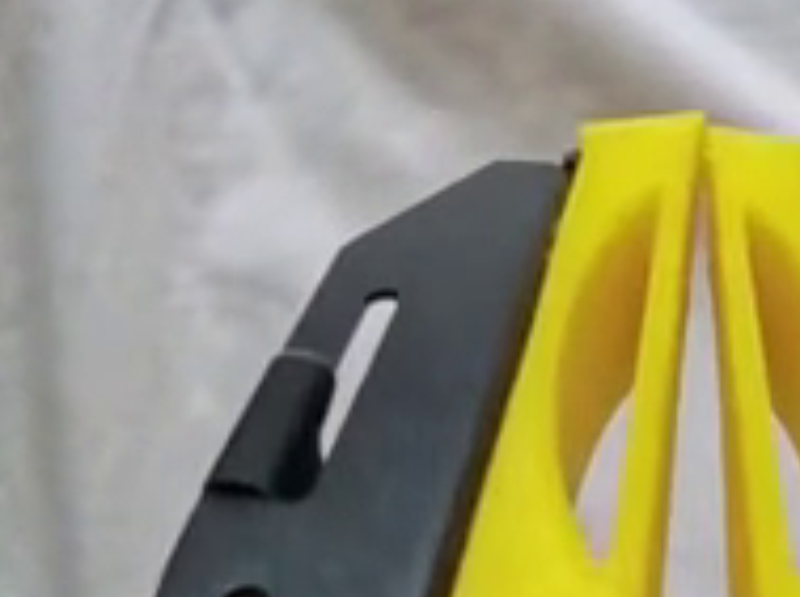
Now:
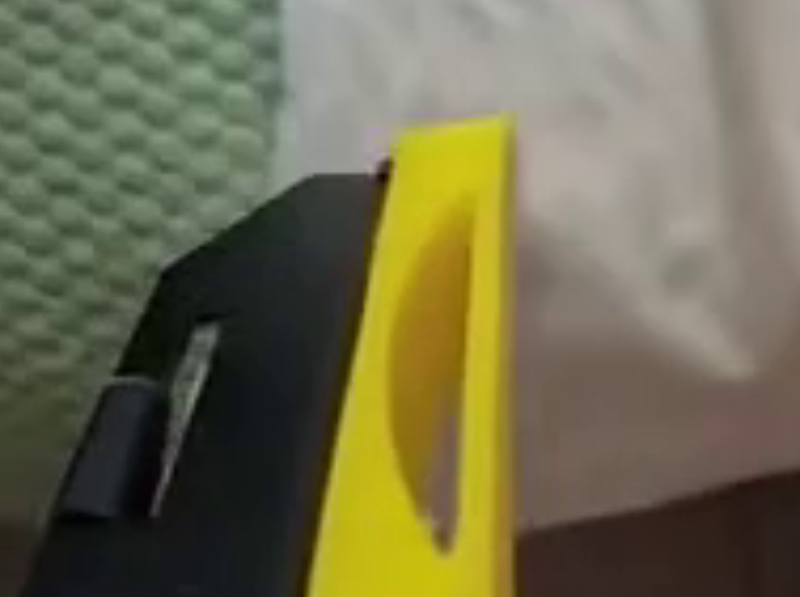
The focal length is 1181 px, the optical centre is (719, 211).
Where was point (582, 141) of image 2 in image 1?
out of view
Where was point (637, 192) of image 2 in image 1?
out of view
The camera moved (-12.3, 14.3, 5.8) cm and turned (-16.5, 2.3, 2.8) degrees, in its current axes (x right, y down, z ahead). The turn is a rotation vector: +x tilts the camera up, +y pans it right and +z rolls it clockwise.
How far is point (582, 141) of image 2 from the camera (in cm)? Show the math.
In image 1: out of view, so can't triangulate
Estimated depth ≈ 18.1 cm
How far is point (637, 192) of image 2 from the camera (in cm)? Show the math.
In image 1: out of view, so can't triangulate
Estimated depth ≈ 18.3 cm
